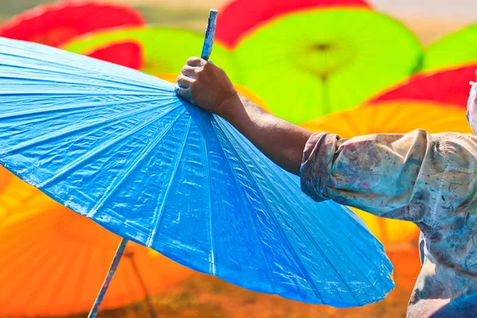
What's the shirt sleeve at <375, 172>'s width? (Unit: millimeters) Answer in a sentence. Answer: From the image, the width of the shirt sleeve at <375, 172> is estimated at 162 mm.
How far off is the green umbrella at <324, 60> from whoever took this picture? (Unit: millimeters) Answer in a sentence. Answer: From where the picture was taken, the green umbrella at <324, 60> is about 5010 mm away.
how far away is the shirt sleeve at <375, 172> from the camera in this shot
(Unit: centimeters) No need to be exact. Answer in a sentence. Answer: Seen from the camera, the shirt sleeve at <375, 172> lies at a depth of 202 cm.
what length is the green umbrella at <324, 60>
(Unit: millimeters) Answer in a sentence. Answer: The true length of the green umbrella at <324, 60>, not its pixel size, is 946 mm.
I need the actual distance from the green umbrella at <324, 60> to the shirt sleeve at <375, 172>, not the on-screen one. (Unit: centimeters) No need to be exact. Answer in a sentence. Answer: The 3D distance between the green umbrella at <324, 60> and the shirt sleeve at <375, 172> comes to 304 cm.
